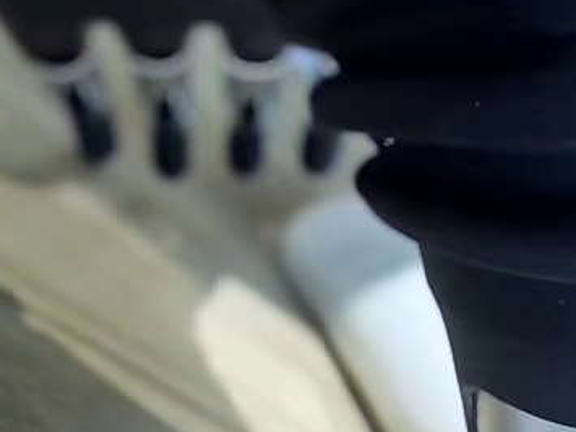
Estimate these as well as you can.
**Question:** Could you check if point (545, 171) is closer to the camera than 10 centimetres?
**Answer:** Yes

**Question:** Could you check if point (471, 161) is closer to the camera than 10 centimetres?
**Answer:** Yes

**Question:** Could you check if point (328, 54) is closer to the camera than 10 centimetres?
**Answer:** Yes

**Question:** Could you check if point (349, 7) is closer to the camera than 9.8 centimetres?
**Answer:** Yes

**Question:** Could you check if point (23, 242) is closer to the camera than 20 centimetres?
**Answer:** Yes

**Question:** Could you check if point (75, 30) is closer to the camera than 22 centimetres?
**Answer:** Yes

